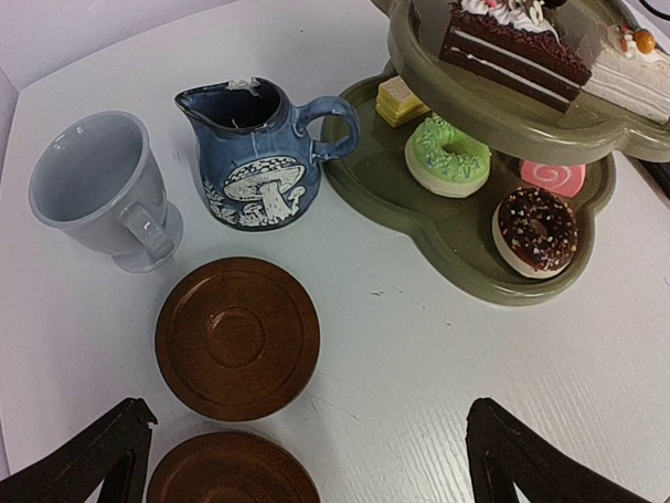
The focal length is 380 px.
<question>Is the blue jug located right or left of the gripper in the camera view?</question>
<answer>left</answer>
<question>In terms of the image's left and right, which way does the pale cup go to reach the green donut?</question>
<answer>right</answer>
